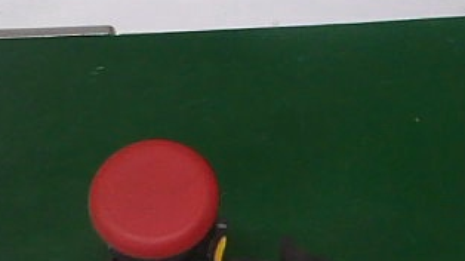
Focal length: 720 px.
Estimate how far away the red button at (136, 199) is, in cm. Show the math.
Actual size: about 4.0 cm
Edges: (89, 199), (218, 199)
Size in the image = 218 - 89 = 129 px
Depth = focal length * actual size / size in the image = 720 * 4.0 / 129 = 22.3 cm
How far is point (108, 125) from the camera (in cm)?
30.9
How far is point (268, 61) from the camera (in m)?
0.329
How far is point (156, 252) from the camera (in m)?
0.225
